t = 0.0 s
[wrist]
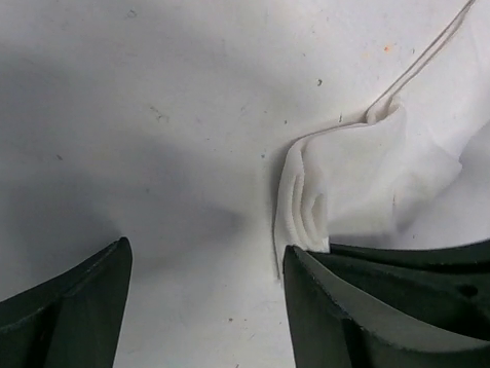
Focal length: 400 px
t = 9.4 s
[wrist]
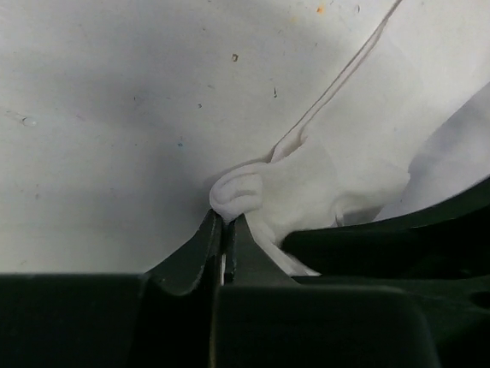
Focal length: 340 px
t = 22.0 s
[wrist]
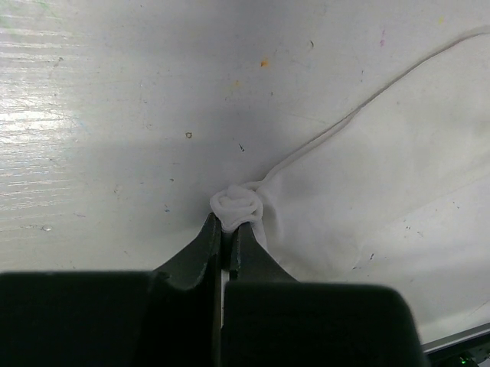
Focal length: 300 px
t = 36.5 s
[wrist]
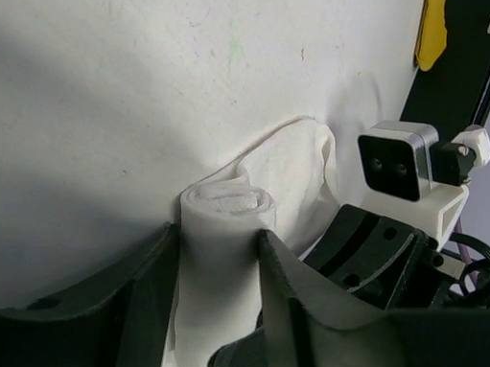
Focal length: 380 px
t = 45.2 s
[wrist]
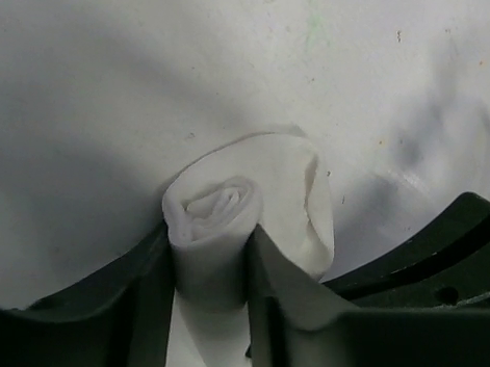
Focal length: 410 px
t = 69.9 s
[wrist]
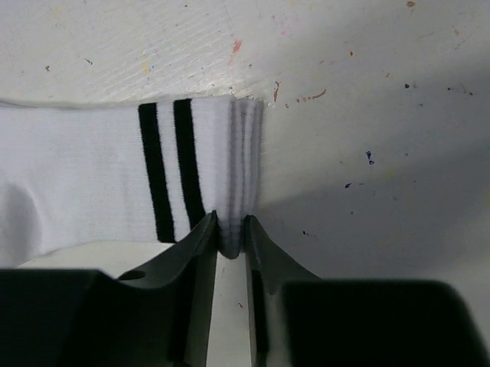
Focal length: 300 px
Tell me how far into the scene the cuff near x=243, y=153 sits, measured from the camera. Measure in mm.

~141 millimetres

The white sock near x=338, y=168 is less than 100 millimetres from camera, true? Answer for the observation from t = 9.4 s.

Nope

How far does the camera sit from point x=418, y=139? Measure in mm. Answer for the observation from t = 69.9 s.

~129 millimetres

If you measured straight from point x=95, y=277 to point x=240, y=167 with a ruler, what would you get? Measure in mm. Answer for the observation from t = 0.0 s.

~82 millimetres

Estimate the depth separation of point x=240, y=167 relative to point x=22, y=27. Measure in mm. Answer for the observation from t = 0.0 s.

~67 millimetres

